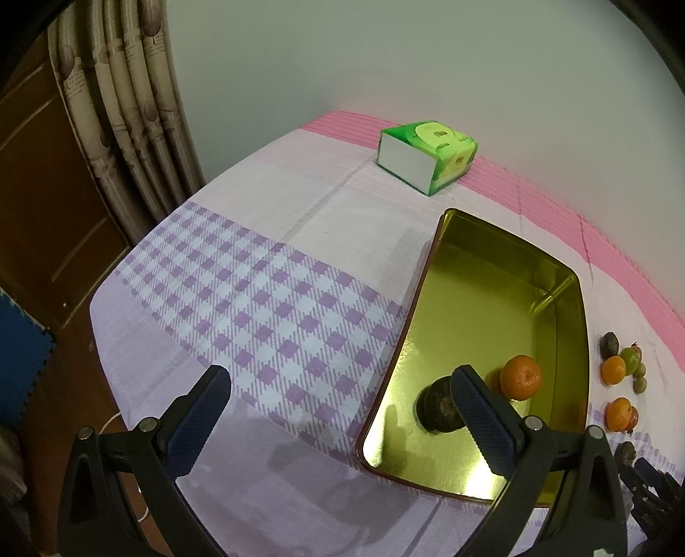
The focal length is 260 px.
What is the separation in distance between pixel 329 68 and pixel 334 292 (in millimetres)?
509

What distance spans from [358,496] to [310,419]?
67 millimetres

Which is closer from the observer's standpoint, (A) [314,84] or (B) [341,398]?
(B) [341,398]

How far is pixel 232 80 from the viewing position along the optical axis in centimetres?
52.0

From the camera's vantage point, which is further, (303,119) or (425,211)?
(303,119)

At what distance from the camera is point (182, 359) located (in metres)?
0.19

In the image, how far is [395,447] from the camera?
0.16 m

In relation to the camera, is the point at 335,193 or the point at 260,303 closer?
the point at 260,303

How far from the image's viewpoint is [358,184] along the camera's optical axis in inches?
12.61

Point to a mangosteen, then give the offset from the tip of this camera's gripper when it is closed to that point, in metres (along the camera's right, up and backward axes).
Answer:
(437, 409), offset (0.064, -0.044, -0.024)

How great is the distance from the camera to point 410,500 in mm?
139

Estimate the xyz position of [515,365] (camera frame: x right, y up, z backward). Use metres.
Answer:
(0.139, -0.059, -0.171)

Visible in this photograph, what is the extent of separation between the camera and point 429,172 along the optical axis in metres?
0.29

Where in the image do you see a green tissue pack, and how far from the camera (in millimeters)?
(426, 157), 283 millimeters

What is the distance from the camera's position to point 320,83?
0.45 metres

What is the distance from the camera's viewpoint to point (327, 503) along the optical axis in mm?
138

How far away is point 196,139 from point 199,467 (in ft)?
3.51

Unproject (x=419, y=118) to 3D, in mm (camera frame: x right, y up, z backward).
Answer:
(153, 339, -422)

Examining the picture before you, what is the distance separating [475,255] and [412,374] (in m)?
0.15
